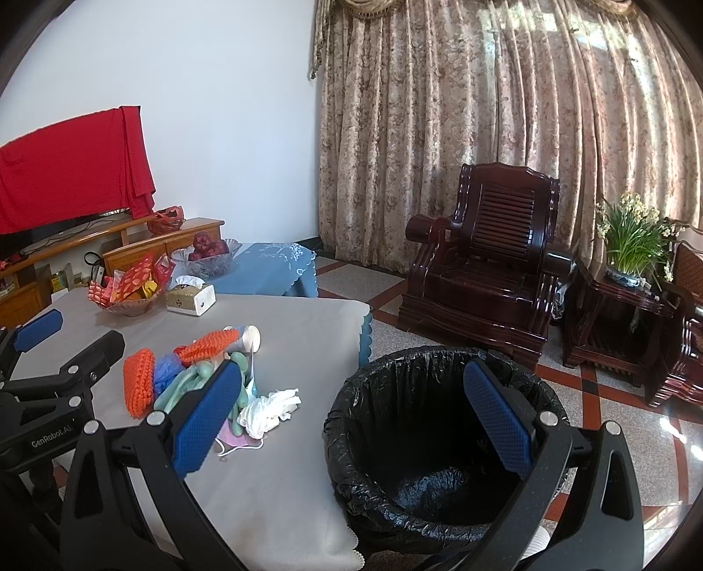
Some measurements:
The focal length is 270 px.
**Tell me: the black bag at (440, 439) or the spot at (247, 416), which is nearer the camera?**
The spot at (247, 416).

**Tell me: the tissue at (273, 409) or the spot at (577, 301), which is nearer the camera?**
The tissue at (273, 409).

**Tell me: the spot at (197, 153) or the spot at (537, 123), which is nearer the camera?**
The spot at (537, 123).

**Tell me: the spot at (459, 242) or the spot at (141, 146), which is nearer the camera?**
The spot at (141, 146).

**distance camera the spot at (159, 103)
Give it in centimeters.**
About 115.9 cm.

**What is the distance between the tissue at (273, 409) and the black bag at (440, 439), measured point to point, in centimeters?**
About 33.4 cm.

**need distance the spot at (159, 103) to the spot at (197, 153)
Give it in centimeters.**
About 53.6 cm.

